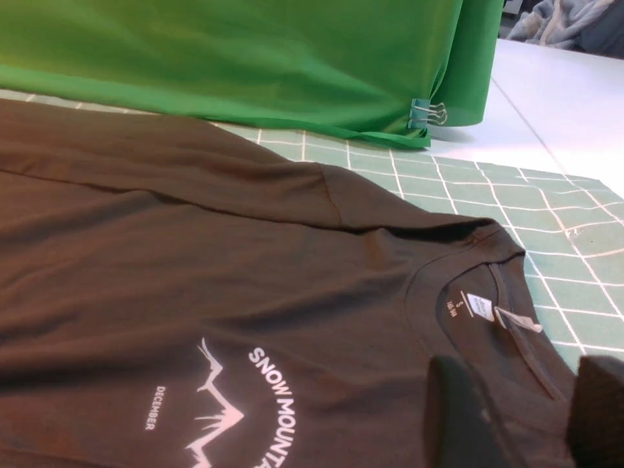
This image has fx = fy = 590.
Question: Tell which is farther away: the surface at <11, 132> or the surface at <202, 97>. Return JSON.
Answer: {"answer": "surface at <202, 97>"}

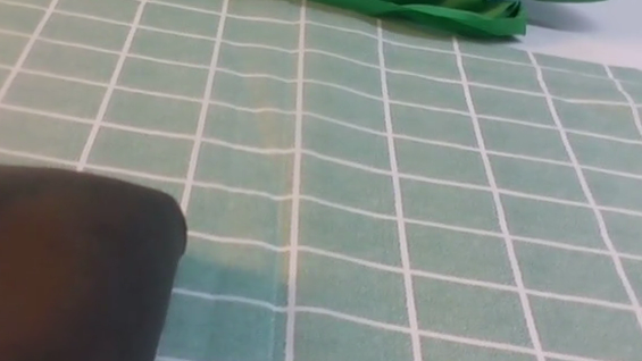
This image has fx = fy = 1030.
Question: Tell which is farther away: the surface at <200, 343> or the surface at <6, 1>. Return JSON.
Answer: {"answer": "surface at <6, 1>"}

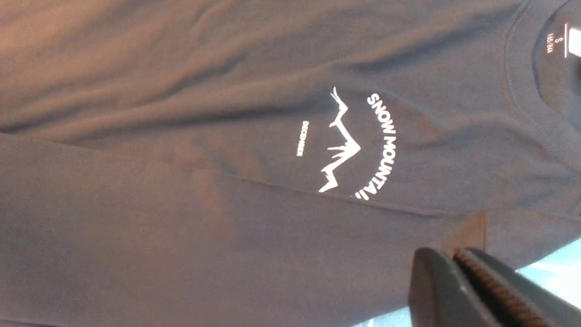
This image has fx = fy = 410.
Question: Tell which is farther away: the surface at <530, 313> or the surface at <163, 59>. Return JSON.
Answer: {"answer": "surface at <163, 59>"}

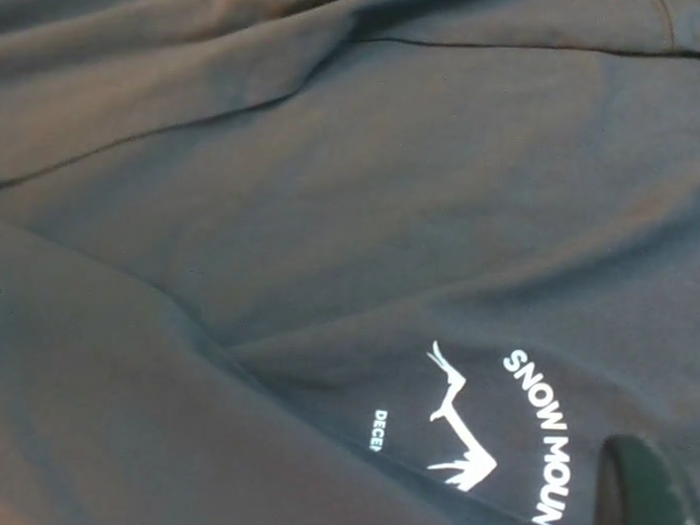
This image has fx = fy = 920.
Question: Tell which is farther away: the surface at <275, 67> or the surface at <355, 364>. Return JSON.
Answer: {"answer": "surface at <275, 67>"}

